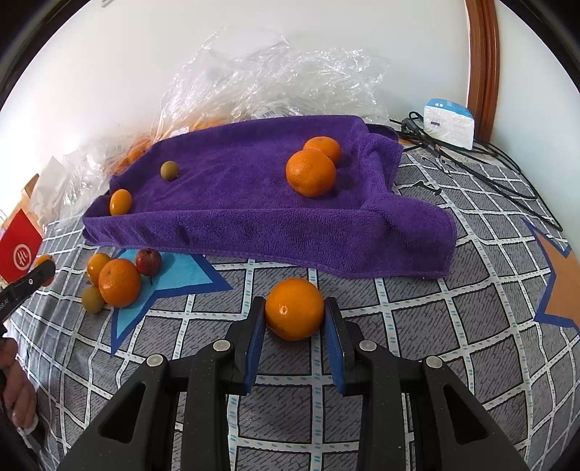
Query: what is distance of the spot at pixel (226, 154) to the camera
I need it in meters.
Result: 0.278 meters
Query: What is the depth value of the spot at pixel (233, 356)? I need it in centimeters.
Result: 7.2 centimeters
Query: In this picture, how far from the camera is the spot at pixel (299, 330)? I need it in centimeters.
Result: 10.0 centimeters
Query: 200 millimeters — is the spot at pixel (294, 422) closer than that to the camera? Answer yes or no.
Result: Yes
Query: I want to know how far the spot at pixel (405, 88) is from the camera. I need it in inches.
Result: 13.1 inches
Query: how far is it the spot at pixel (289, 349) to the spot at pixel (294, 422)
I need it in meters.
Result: 0.041 meters
